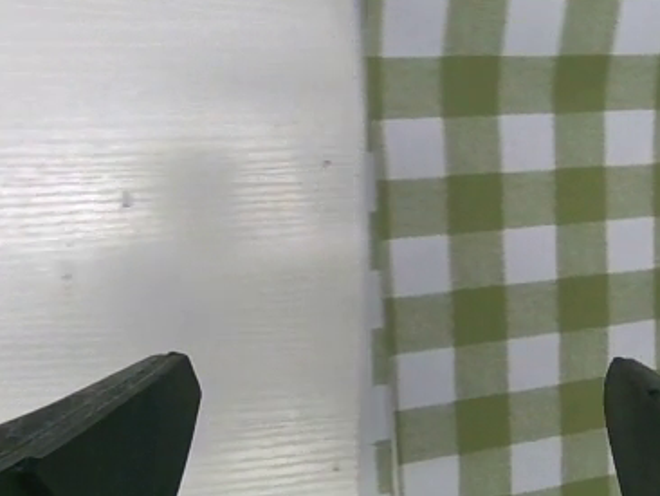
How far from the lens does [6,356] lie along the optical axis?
26.4 cm

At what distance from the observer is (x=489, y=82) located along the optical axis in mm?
288

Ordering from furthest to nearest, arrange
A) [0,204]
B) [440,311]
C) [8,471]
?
[440,311]
[0,204]
[8,471]

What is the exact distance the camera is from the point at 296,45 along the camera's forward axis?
0.902 feet

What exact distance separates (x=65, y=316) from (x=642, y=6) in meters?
0.263

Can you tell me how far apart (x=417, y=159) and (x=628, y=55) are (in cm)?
10.5

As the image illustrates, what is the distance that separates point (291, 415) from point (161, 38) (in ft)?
0.494

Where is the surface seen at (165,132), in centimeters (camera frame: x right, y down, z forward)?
(-6.0, -4.2, 26.9)

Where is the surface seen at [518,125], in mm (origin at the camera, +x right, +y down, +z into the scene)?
(78, -51, 291)

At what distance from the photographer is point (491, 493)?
0.301 metres

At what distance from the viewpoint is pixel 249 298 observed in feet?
0.912

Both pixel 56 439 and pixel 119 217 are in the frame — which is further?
pixel 119 217

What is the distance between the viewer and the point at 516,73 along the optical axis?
289 millimetres

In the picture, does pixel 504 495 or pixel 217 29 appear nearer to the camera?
pixel 217 29

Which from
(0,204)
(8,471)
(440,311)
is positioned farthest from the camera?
(440,311)

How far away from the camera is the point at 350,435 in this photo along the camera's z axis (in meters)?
0.289

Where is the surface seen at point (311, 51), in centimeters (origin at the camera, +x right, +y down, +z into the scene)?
(-0.7, -7.4, 27.6)

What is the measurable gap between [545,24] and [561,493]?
20.6 cm

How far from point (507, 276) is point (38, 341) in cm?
18.4

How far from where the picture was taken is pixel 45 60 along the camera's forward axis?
0.855 feet

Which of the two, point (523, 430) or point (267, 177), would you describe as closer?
point (267, 177)

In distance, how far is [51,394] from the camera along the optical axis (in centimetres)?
26.7
